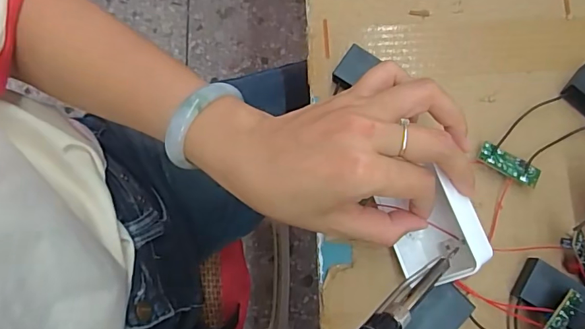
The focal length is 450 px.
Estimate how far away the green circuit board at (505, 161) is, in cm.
32.1
